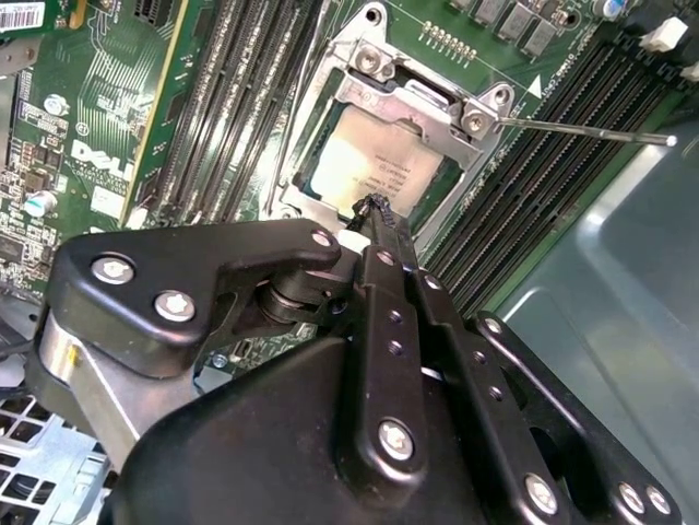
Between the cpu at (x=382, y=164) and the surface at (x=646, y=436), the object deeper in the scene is the cpu at (x=382, y=164).
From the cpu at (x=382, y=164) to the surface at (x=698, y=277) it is 11.3 centimeters.
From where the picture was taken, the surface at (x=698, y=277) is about 13.9 centimeters away.
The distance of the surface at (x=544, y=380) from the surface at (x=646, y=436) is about 5.3 centimeters.
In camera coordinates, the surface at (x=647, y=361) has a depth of 14.0 centimeters.
